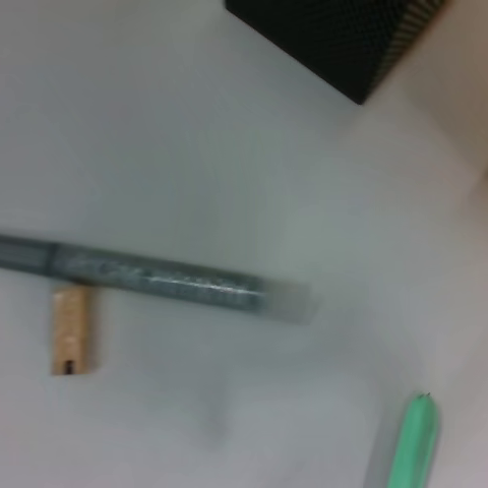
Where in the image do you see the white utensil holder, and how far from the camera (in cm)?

No white utensil holder in this image

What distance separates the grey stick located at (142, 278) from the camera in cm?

23.1

